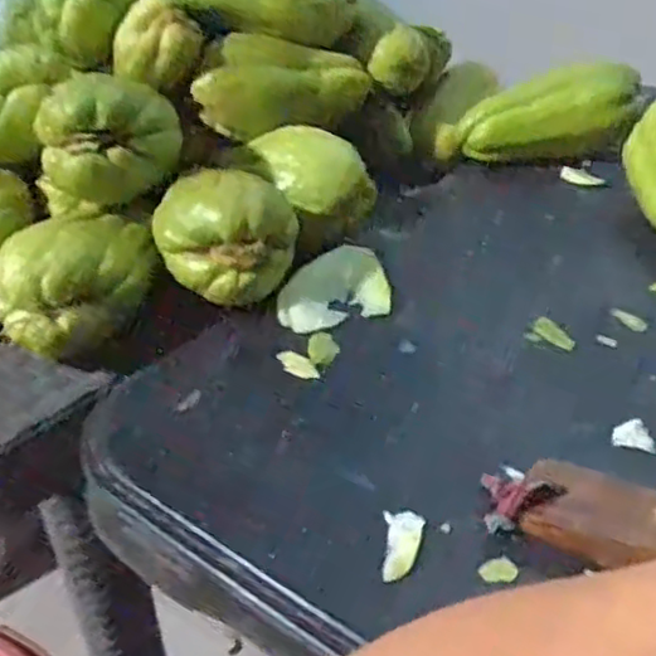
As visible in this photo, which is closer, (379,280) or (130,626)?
(379,280)

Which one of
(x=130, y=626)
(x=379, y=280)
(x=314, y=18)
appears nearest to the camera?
(x=379, y=280)

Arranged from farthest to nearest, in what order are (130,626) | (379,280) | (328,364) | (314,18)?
(130,626) → (314,18) → (379,280) → (328,364)

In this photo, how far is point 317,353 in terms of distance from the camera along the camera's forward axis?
491 millimetres

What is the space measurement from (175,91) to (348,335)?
0.275 metres

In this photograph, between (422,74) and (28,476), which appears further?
(422,74)

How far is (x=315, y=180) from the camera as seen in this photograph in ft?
2.008

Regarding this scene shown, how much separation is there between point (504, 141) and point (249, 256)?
30.3 cm

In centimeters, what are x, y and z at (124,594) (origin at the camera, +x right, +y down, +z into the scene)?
(-19.0, 24.8, 75.7)

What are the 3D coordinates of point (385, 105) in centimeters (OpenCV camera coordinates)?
(5.1, -19.8, 72.1)

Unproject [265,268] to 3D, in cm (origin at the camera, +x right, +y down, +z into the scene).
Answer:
(-4.0, -3.8, 51.9)

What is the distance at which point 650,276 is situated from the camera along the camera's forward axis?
564 mm

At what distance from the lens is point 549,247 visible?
1.968ft

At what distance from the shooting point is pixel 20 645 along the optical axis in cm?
58.5

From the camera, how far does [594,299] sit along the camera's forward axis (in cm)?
54.3

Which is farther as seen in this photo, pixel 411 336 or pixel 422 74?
pixel 422 74

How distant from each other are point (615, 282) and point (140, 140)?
335 mm

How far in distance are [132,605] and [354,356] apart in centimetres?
42.2

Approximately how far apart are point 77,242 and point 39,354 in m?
0.073

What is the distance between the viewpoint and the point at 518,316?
525 millimetres

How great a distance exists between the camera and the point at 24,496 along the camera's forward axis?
61.3 cm

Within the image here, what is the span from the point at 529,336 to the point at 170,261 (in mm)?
235

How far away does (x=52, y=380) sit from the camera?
51.2cm
